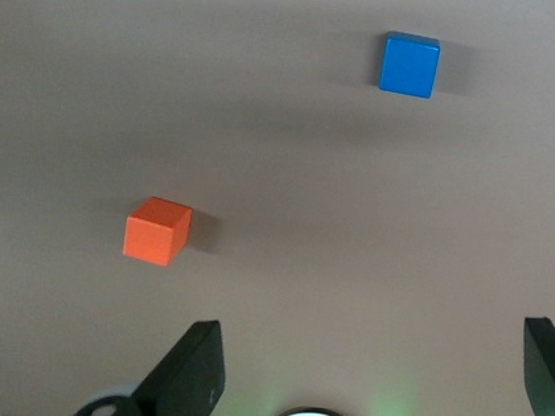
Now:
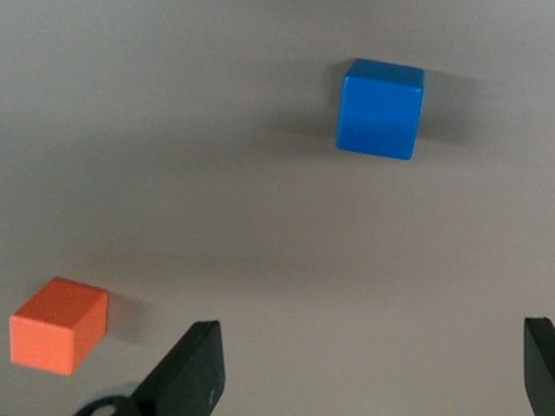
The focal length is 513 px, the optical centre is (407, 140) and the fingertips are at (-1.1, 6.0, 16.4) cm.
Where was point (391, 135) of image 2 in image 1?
[416, 81]
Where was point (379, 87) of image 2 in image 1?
[410, 47]
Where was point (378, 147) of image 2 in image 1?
[407, 88]
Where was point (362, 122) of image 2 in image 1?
[396, 71]
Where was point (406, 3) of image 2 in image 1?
out of view
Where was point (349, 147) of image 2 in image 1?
[387, 88]
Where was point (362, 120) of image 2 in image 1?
[396, 70]
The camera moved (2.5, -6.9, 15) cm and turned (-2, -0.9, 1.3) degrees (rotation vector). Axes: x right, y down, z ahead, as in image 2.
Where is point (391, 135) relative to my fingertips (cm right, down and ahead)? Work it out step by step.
Match in image 1: (416, 81)
Lens distortion: small
With the camera's turn undone = (416, 81) rotated by (2, 0.9, -1.3) degrees = (423, 62)
Shift in y = 62 - 135 = -73 px
Pixels from centre = 62 - 140 = -78 px
Depth = (focal length × move down - pixels from centre × move ahead) / shift = (513 × (-6.9) - (-78) × 15) / (-73) = (-3539.7 - (-1170)) / (-73) = -2369.7 / (-73) = 32.5 cm
Right of the camera = (x - centre x) × depth / focal length = (391 - 407) × 32.5 / 513 = -1.0 cm
Down from the camera = (y - centre y) × depth / focal length = (135 - 140) × 32.5 / 513 = -0.3 cm
Offset = (right, down, depth) - fingertips = (-1.0, -0.3, 32.5) - (-1.1, 6.0, 16.4) = (0.1, -6.3, 16.1) cm
Would the fingertips close on that exact spot? no
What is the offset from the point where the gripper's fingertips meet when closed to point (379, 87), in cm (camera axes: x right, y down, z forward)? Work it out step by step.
Match in image 1: (410, 47)
Lens distortion: small
With the camera's turn undone = (410, 47) rotated by (2, 0.9, -1.3) degrees = (416, 28)
Shift in y = 28 - 87 = -59 px
Pixels from centre = 28 - 140 = -112 px
Depth = (focal length × move down - pixels from centre × move ahead) / shift = (513 × (-6.9) - (-112) × 15) / (-59) = (-3539.7 - (-1680)) / (-59) = -1859.7 / (-59) = 31.5 cm
Right of the camera = (x - centre x) × depth / focal length = (379 - 407) × 31.5 / 513 = -1.7 cm
Down from the camera = (y - centre y) × depth / focal length = (87 - 140) × 31.5 / 513 = -3.3 cm
Offset = (right, down, depth) - fingertips = (-1.7, -3.3, 31.5) - (-1.1, 6.0, 16.4) = (-0.6, -9.3, 15.1) cm
Would the fingertips close on that exact spot? no
